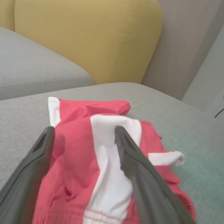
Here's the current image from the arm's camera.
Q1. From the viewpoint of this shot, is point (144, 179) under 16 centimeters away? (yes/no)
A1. Yes.

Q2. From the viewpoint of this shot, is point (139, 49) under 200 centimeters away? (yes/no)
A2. Yes.

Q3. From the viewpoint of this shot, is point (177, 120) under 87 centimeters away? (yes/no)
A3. Yes.

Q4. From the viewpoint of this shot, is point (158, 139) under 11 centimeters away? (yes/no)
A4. No.

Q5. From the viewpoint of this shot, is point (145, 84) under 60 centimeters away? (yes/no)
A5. No.

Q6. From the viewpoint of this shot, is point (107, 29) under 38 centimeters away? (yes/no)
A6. No.

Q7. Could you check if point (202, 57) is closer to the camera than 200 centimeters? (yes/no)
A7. Yes.

